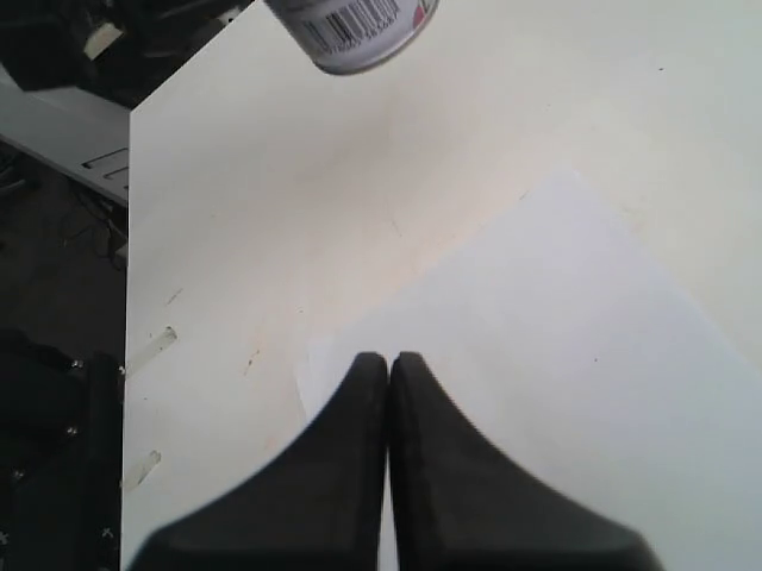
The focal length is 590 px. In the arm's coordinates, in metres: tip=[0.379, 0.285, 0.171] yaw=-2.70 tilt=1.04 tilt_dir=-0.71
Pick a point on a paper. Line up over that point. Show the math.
Paper: pixel (573, 356)
Going straight down, the gripper lands at: (623, 534)
Error right in the image ≈ -0.007 m
Error up in the image ≈ 0.083 m
Image right, in the arm's axes = (cos(yaw), sin(yaw)) = (cos(-2.70), sin(-2.70)) = (-0.904, -0.427)
Image up, in the arm's axes = (-sin(yaw), cos(yaw)) = (0.427, -0.904)
Move = error right * image right + error up * image up = -0.007 * (-0.904, -0.427) + 0.083 * (0.427, -0.904) = (0.042, -0.072) m
Target = tip + move = (0.379, 0.285) + (0.042, -0.072) = (0.421, 0.213) m
Distance to move = sqrt(0.042^2 + (-0.072)^2) = 0.083 m
Lined up before moving (within 0.02 m)? 0.083 >= 0.02, so no
